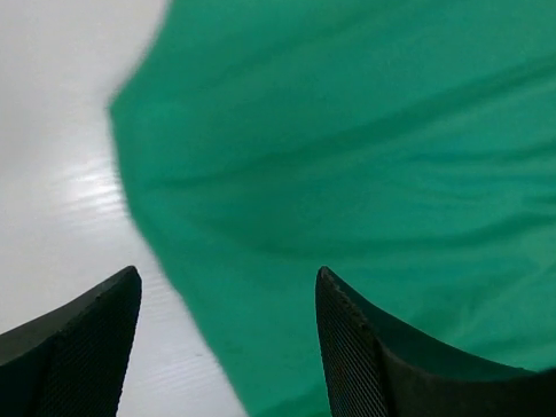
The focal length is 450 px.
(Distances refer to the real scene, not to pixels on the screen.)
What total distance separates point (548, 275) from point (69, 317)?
12.28 inches

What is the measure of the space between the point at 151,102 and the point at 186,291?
11.8cm

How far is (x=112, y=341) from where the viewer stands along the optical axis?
11.6 centimetres

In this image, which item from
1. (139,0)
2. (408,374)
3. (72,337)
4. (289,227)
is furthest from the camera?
(289,227)

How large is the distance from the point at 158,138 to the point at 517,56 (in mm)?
216

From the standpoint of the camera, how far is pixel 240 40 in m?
0.26

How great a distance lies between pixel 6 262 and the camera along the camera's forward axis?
10.31 inches

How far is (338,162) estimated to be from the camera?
0.909 ft

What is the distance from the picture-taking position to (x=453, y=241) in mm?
297

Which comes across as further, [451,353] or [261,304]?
[261,304]

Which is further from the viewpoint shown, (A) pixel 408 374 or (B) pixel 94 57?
(B) pixel 94 57

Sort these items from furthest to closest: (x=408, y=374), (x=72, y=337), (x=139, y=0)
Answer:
(x=139, y=0) > (x=72, y=337) > (x=408, y=374)

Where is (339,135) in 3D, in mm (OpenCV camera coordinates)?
(36, -43, 274)

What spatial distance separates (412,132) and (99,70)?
0.613 ft

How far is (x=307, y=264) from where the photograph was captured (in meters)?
0.29

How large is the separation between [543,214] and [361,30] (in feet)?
0.55

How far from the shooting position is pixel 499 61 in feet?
0.90

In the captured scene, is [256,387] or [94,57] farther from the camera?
[256,387]

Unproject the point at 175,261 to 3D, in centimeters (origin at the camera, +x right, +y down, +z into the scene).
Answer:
(-6.4, 3.3, 27.7)

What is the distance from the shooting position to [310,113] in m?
0.27

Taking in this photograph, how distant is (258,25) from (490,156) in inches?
6.34

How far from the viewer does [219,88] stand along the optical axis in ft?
0.86

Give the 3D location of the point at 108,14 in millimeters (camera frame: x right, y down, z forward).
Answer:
(-94, -108, 245)
